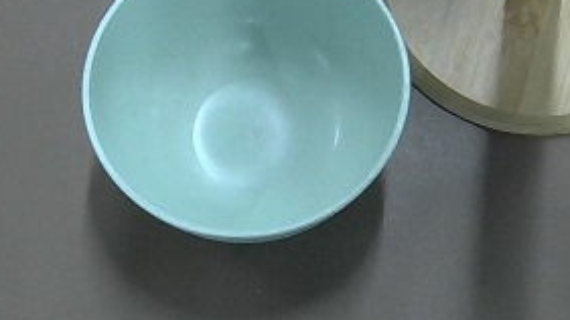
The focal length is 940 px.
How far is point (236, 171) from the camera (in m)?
0.42
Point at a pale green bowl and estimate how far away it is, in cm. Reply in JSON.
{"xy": [248, 63], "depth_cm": 42.8}
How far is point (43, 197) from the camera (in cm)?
43.4
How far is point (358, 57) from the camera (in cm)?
39.9
